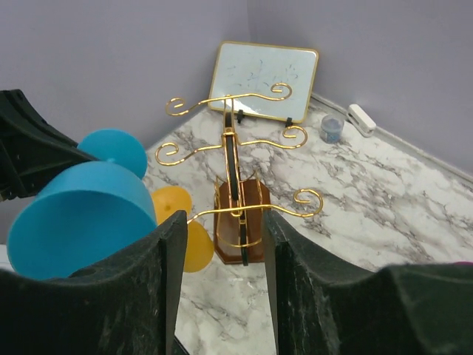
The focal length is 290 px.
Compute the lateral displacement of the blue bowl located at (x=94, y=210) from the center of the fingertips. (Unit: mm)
Left by 76 mm
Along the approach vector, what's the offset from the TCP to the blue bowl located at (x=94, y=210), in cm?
1.2 cm
